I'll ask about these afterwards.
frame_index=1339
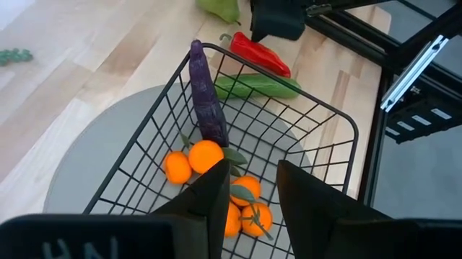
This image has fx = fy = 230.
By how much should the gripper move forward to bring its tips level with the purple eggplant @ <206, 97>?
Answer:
About 19.8 cm
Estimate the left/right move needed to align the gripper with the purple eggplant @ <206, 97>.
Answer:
Left: 4.5 cm
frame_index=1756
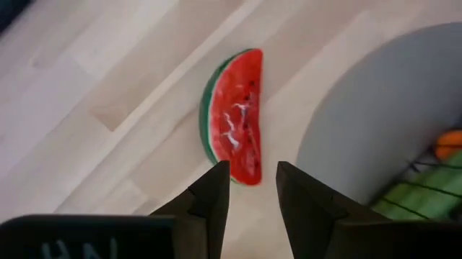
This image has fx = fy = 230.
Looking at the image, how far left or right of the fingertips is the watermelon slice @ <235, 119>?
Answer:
Left: 0.9 cm
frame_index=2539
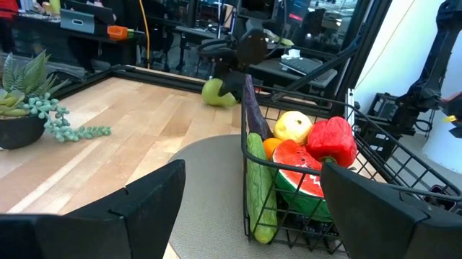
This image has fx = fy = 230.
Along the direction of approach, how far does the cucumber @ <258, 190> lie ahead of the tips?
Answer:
About 16.2 cm
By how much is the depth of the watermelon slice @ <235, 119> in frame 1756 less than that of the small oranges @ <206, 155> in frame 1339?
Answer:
6.5 cm
